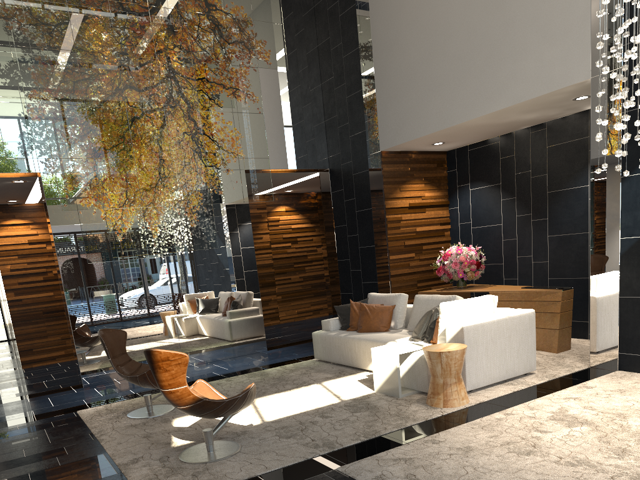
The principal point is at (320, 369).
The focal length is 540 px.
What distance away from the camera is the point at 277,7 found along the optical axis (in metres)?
7.15

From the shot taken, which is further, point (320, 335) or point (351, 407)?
point (320, 335)

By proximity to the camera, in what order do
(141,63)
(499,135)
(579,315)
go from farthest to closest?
(499,135) → (579,315) → (141,63)

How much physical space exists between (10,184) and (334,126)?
481 centimetres

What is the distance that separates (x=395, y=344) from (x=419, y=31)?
163 inches

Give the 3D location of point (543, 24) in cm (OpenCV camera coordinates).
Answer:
(222, -344, 536)

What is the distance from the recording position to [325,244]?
1245cm

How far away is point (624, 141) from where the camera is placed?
13.2ft

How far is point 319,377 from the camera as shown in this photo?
6476 mm

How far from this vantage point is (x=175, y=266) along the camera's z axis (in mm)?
7799

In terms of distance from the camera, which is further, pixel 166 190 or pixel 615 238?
pixel 166 190

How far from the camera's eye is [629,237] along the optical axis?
5062 mm

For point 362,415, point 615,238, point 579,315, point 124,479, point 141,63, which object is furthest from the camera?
point 579,315

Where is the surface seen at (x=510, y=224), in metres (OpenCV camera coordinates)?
(2.71, -2.07, 7.67)

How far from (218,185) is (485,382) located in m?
4.28

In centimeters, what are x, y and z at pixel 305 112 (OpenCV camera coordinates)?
(-22, -409, 857)

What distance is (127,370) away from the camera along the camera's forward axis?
18.5 ft

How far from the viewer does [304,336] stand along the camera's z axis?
9875mm

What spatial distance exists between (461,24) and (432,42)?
472 mm

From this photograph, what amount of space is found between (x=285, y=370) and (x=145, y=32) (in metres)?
4.36

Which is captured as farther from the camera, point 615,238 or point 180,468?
point 615,238

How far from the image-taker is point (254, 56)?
7.08m

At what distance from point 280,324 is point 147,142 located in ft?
19.5
